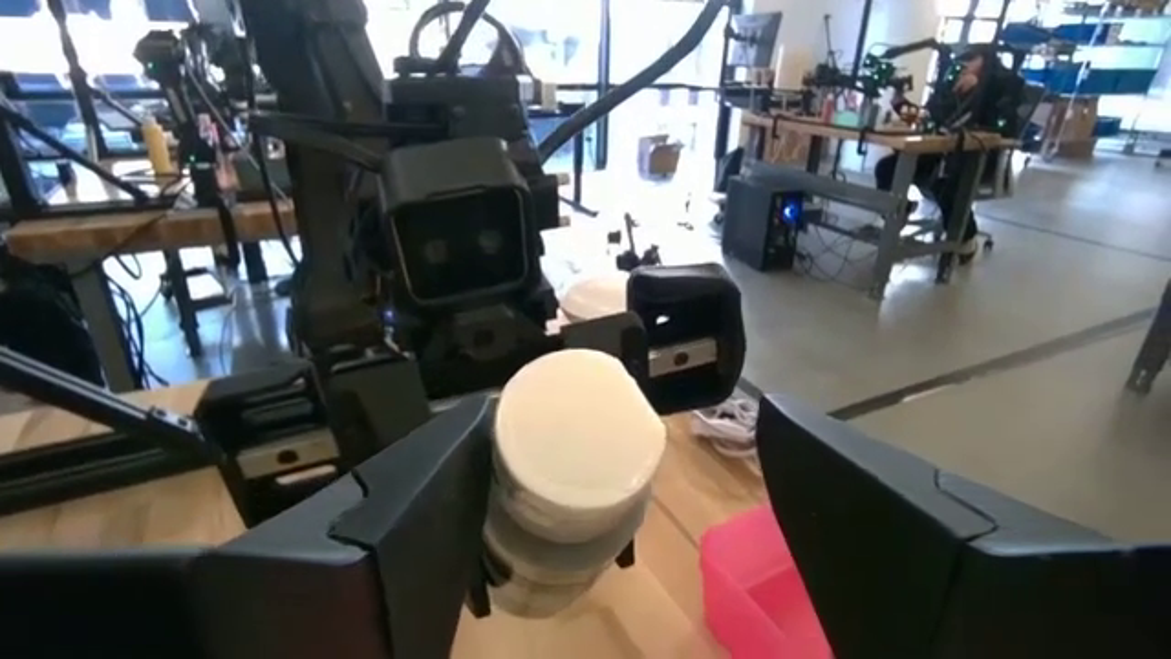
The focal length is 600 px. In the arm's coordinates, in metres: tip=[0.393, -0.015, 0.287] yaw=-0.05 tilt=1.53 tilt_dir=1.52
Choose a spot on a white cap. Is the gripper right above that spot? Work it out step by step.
White cap: pixel (577, 456)
Spot straight below the gripper: (639, 425)
Gap right in the image ≈ -0.011 m
Gap up in the image ≈ -0.017 m
Image right, in the arm's axes = (cos(yaw), sin(yaw)) = (cos(-0.05), sin(-0.05)) = (0.999, -0.050)
Image up, in the arm's axes = (-sin(yaw), cos(yaw)) = (0.050, 0.999)
Move = gap right * image right + gap up * image up = -0.011 * (0.999, -0.050) + (-0.017) * (0.050, 0.999) = (-0.012, -0.016) m
Goal = tip + move = (0.393, -0.015) + (-0.012, -0.016) = (0.381, -0.031) m
Distance to move = sqrt((-0.012)^2 + (-0.016)^2) = 0.02000 m
Lined up (within 0.02 m)? 0.02000 >= 0.02, so no
